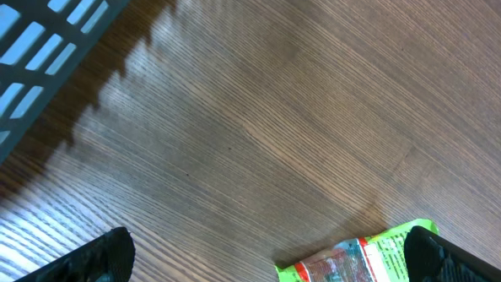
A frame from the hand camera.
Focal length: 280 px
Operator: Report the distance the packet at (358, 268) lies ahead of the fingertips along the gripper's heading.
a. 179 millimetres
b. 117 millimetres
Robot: b.
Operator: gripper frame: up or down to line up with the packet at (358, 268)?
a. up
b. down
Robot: b.
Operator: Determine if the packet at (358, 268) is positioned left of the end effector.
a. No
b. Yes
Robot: a.
